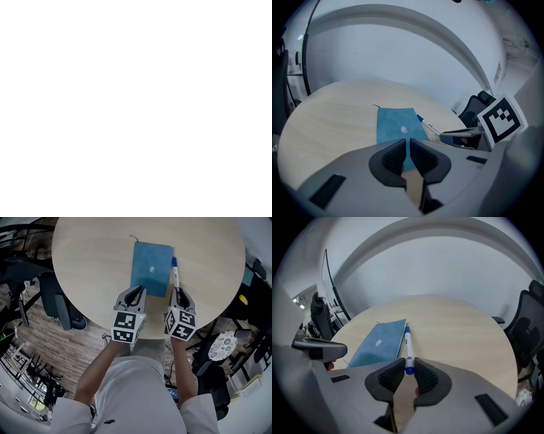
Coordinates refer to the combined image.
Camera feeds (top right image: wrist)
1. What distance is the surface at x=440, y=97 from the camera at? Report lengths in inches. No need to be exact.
Around 38 inches.
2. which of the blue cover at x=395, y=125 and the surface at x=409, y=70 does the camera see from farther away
The surface at x=409, y=70 is deeper.
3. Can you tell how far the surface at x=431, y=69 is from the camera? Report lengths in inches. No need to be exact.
Estimated at 27 inches.
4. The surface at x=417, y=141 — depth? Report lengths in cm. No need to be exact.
It's 10 centimeters away.
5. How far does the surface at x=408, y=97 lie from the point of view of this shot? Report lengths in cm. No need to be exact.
About 43 centimeters.
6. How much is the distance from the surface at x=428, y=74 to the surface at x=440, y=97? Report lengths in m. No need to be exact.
The distance is about 0.44 meters.
